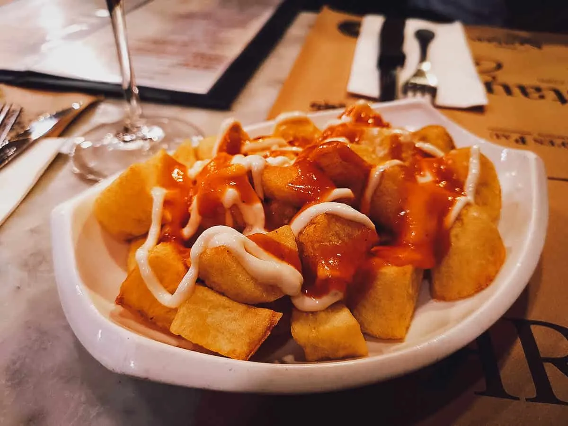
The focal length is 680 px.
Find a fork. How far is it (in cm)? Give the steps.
Location: (422, 71)
Opposite edges: (420, 95), (425, 29)
Size in pixels = sqrt((425 - 420)**2 + (95 - 29)**2) = 66 px
Real size ~ 5.8 cm
Depth = focal length * real size / size in pixels = 680 * 5.8 / 66 = 59.8 cm
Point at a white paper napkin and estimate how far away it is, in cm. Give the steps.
Location: (439, 54)
Opposite edges: (355, 50), (479, 76)
Size in pixels = sqrt((479 - 355)**2 + (76 - 50)**2) = 127 px
Real size ~ 12.1 cm
Depth = focal length * real size / size in pixels = 680 * 12.1 / 127 = 64.8 cm
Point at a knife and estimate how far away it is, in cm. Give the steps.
Location: (390, 56)
Opposite edges: (384, 100), (394, 17)
Size in pixels = sqrt((394 - 384)**2 + (100 - 17)**2) = 84 px
Real size ~ 7.6 cm
Depth = focal length * real size / size in pixels = 680 * 7.6 / 84 = 61.5 cm
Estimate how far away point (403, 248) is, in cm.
36.2
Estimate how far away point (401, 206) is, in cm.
37.3
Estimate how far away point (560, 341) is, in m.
0.372
